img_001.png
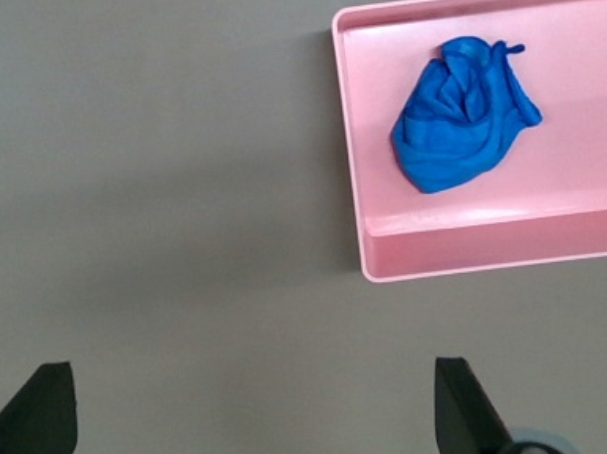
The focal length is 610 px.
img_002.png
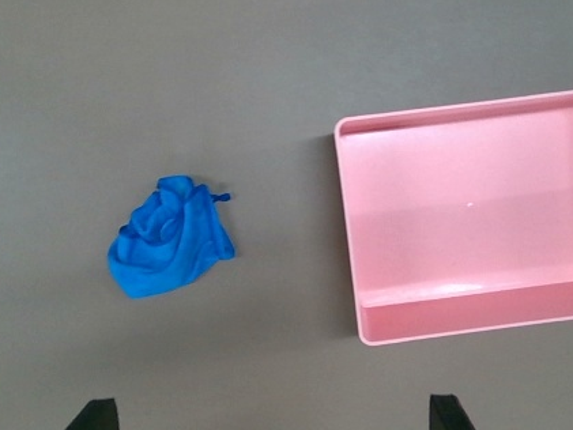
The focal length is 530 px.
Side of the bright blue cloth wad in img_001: right.
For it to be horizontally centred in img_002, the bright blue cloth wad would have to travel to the right.
